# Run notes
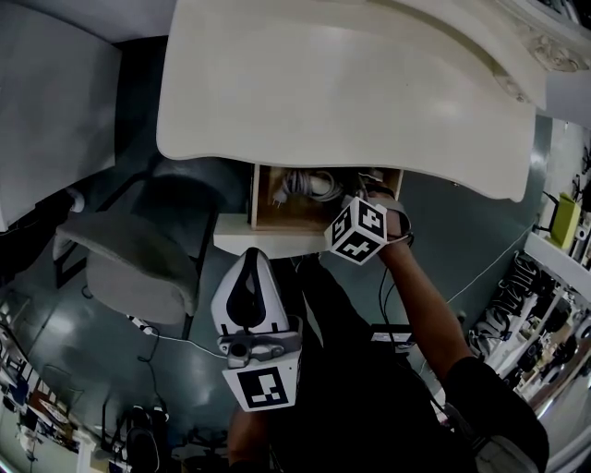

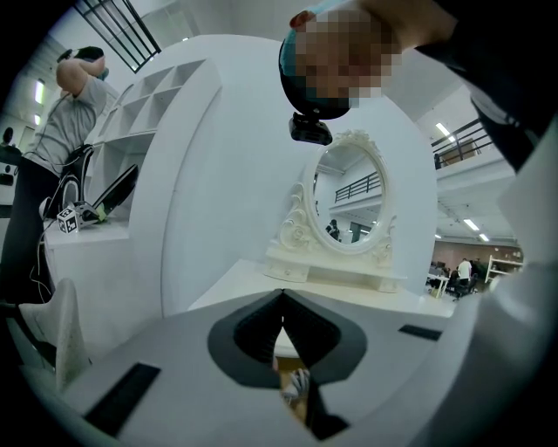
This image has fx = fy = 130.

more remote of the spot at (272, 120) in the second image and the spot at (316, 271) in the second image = the spot at (272, 120) in the second image
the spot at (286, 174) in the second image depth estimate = 65.0 cm
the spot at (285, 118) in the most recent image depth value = 65.7 cm
